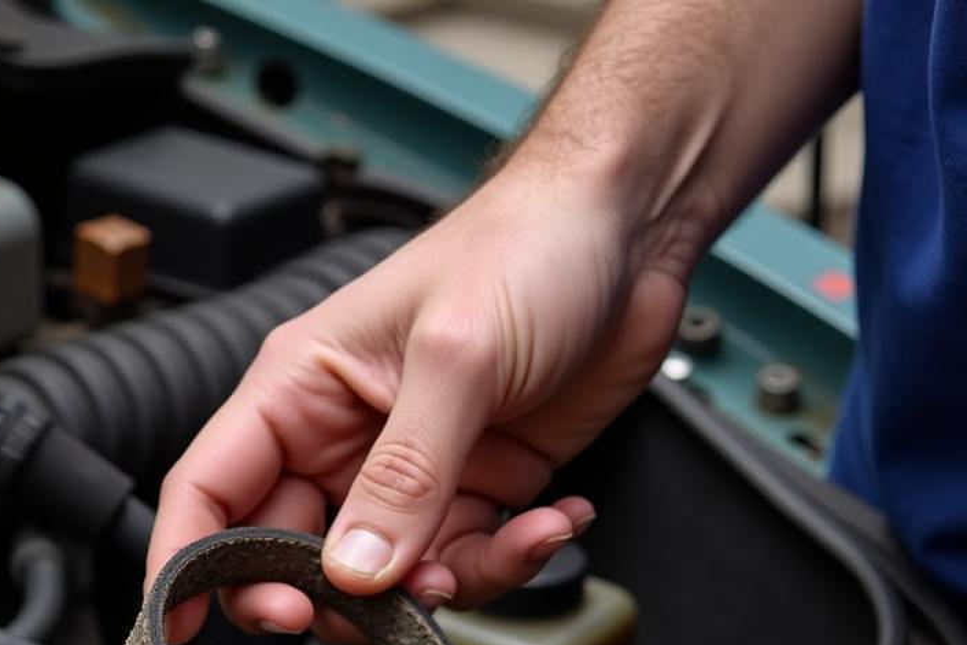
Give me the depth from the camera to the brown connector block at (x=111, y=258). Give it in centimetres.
Roughly 122.7 centimetres.
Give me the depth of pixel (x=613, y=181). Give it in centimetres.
Roughly 102.5 centimetres.
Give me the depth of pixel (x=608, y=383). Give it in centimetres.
Roughly 105.5 centimetres.
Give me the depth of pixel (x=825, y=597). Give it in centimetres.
Roughly 114.9 centimetres.
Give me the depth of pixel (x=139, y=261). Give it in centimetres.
Roughly 124.0 centimetres.
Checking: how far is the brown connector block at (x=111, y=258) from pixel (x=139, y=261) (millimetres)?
Roughly 17 millimetres.
